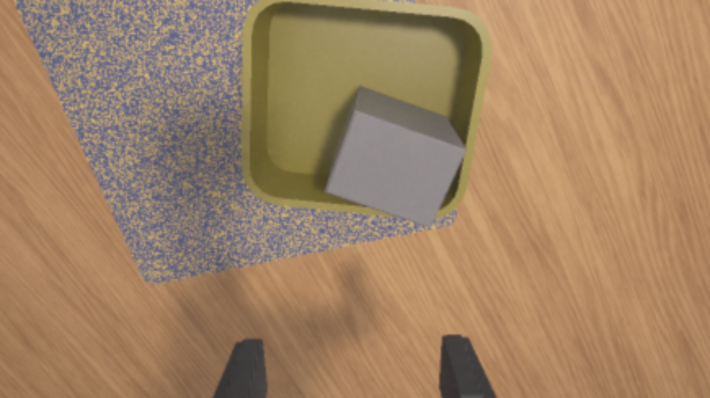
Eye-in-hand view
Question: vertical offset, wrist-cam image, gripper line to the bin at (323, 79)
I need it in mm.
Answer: up by 67

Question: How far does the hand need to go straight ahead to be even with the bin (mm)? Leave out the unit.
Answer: 193

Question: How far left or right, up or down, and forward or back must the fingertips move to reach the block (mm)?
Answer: right by 25, then up by 38, then forward by 110

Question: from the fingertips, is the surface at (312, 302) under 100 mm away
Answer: no

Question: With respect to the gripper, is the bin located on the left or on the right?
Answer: left

